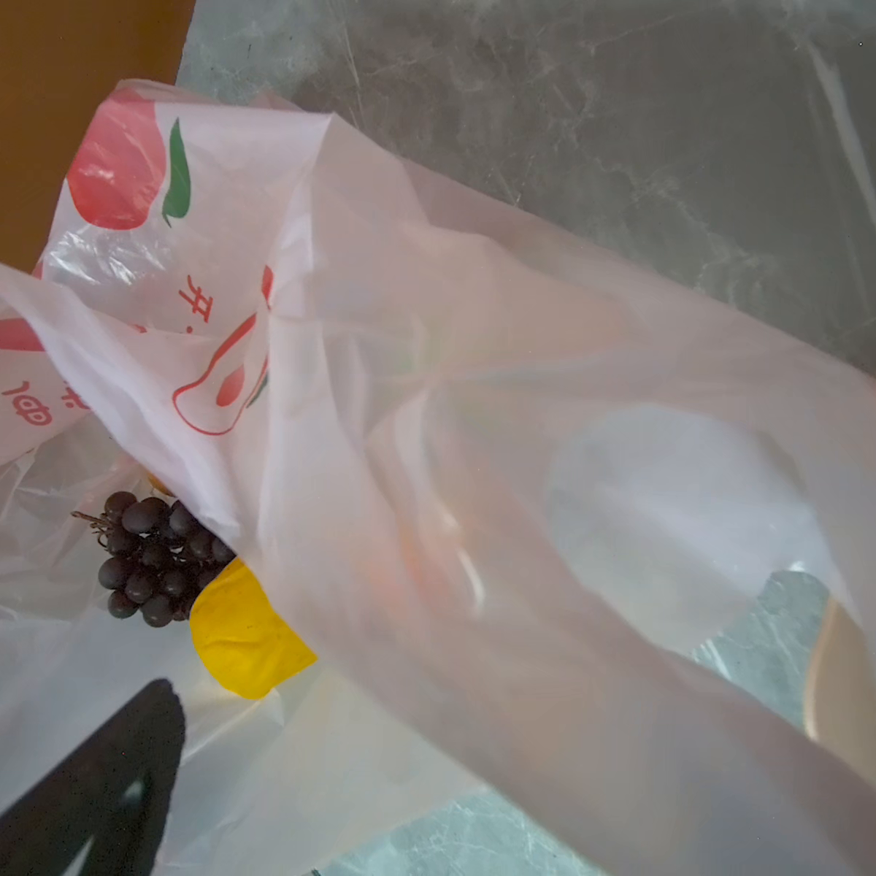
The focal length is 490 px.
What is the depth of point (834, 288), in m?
0.186
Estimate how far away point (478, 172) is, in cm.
25.8
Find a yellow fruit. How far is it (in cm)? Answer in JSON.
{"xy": [245, 638], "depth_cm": 24.9}
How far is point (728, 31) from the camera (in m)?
0.203
